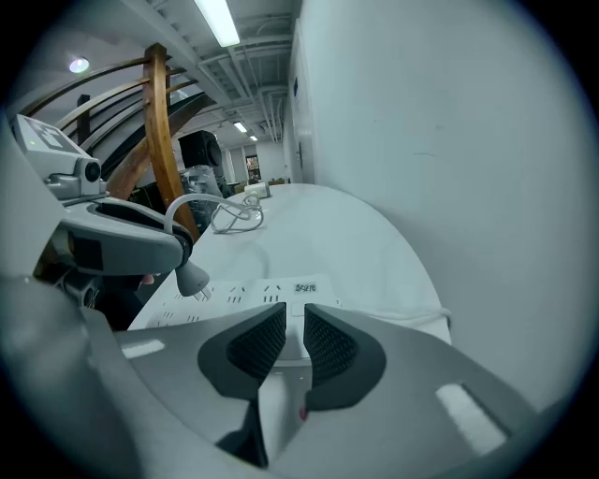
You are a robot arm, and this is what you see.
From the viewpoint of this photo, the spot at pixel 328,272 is 208 mm away.
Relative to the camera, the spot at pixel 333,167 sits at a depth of 669 mm.
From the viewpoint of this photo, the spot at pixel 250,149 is 3443 mm away.
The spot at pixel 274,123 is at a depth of 3092 mm.
